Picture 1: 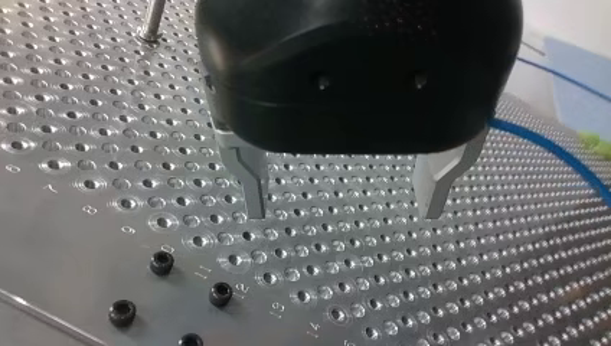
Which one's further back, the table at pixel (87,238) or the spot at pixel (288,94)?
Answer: table at pixel (87,238)
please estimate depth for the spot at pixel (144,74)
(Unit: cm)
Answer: 31.8
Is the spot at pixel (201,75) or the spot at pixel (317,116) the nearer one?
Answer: spot at pixel (317,116)
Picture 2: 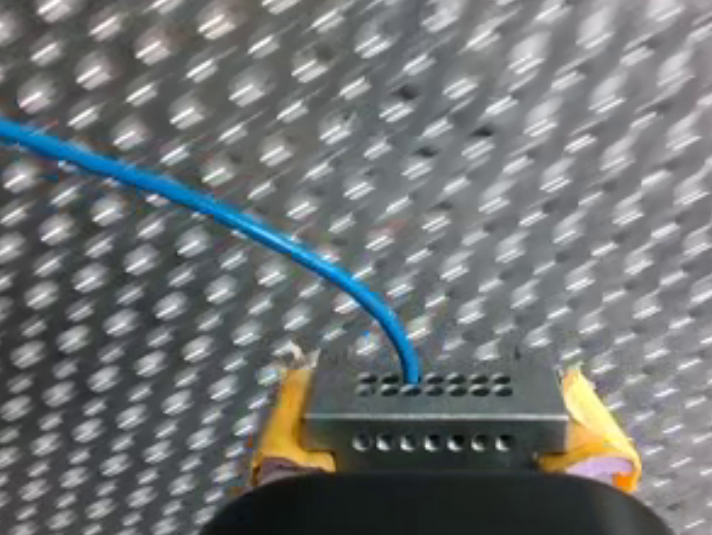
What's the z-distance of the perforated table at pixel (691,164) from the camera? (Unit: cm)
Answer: 22.6
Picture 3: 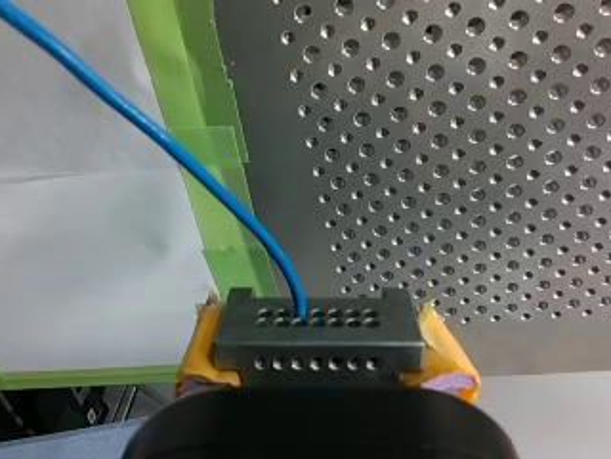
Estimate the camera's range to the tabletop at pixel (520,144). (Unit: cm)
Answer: 31.7
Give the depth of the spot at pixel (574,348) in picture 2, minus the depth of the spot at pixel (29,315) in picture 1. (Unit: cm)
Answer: 10.5
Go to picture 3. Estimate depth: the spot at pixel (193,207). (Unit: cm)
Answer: 36.9
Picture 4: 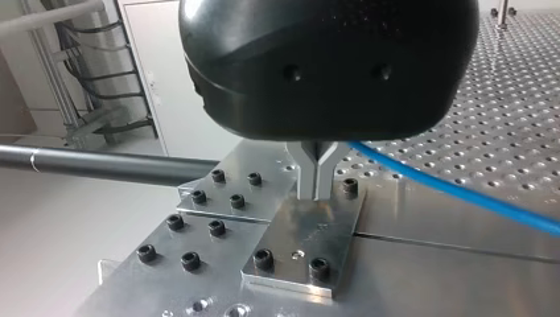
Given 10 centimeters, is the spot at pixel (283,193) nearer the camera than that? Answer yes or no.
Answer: no
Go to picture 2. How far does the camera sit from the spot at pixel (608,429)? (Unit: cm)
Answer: 11.4
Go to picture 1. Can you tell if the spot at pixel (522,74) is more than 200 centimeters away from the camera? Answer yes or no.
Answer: no
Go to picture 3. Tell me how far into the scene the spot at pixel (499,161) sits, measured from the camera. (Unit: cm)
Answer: 32.6
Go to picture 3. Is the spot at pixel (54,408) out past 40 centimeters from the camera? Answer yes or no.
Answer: yes
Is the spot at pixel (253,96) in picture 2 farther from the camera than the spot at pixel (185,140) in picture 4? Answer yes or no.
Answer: no
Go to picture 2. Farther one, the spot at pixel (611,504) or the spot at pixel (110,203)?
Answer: spot at pixel (110,203)
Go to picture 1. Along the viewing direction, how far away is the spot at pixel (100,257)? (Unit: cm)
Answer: 19.1
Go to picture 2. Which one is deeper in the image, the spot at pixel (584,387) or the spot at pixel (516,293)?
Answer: spot at pixel (516,293)
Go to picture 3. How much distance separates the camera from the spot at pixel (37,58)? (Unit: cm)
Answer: 32.1
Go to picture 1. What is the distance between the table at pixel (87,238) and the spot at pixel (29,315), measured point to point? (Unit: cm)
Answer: 4.2
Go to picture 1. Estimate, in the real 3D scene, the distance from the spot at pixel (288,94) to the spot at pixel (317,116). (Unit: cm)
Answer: 0.7
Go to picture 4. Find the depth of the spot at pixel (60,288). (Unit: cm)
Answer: 120.7
